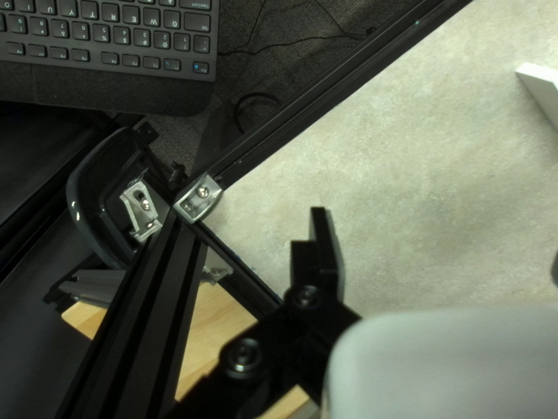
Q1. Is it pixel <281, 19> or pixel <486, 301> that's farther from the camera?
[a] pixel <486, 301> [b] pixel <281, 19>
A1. [b] pixel <281, 19>

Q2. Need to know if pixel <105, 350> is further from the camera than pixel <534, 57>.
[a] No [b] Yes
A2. [a] No

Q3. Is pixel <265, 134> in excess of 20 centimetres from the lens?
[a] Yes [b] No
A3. [a] Yes

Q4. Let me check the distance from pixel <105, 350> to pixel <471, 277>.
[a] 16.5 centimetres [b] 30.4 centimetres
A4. [b] 30.4 centimetres

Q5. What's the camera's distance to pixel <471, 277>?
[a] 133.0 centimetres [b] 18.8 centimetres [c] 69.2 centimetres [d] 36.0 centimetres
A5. [d] 36.0 centimetres

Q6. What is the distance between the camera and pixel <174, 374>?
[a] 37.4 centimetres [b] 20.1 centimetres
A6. [b] 20.1 centimetres

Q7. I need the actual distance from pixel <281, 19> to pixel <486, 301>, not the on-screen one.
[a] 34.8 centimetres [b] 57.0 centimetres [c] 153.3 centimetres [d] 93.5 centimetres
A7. [d] 93.5 centimetres

